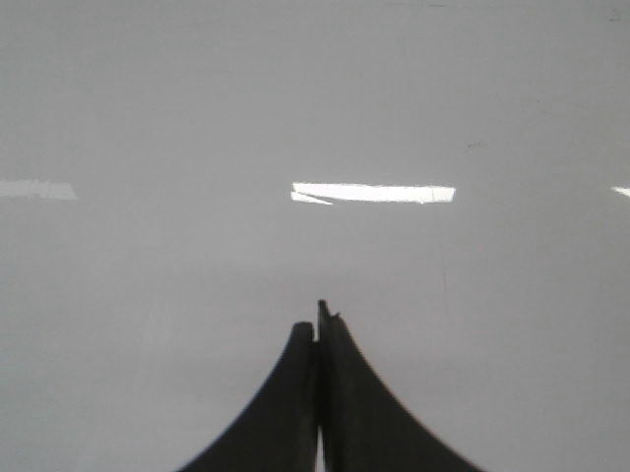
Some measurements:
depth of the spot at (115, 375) 13.9 inches
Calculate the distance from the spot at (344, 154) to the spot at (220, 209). 3.8 inches
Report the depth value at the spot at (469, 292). 13.2 inches
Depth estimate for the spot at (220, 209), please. 13.8 inches
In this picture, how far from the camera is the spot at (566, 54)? 13.2 inches
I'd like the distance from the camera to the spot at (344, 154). 13.5 inches
